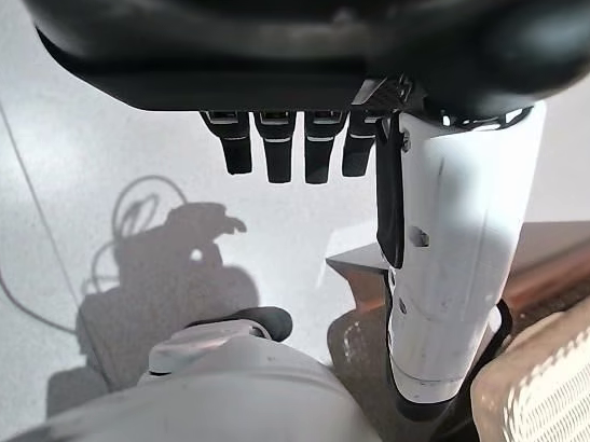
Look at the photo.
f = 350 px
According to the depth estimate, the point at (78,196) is 22.3 in from the camera.
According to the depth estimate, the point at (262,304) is 24.3 in from the camera.
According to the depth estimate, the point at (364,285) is 26.4 in from the camera.
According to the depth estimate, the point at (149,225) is 23.1 in from the camera.
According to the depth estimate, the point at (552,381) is 10.9 in from the camera.
